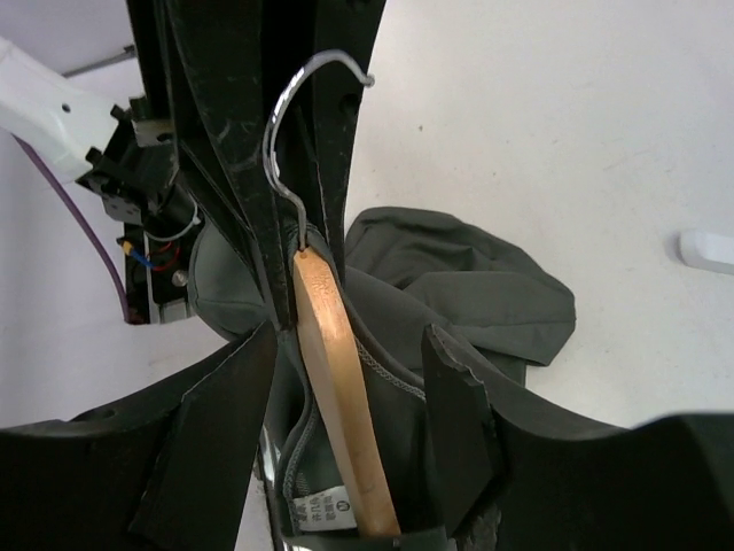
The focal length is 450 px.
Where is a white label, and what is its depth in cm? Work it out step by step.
Pixel: (325, 511)
Opposite edges: (318, 493), (328, 529)
Size in the image = sqrt((328 - 318)**2 + (529 - 493)**2) = 37 px
Actual size ~ 1.7 cm
Depth = focal length * actual size / size in the image = 450 * 1.7 / 37 = 20.7 cm
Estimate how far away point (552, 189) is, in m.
0.483
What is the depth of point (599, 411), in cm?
39.5
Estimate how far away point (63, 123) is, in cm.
35.3
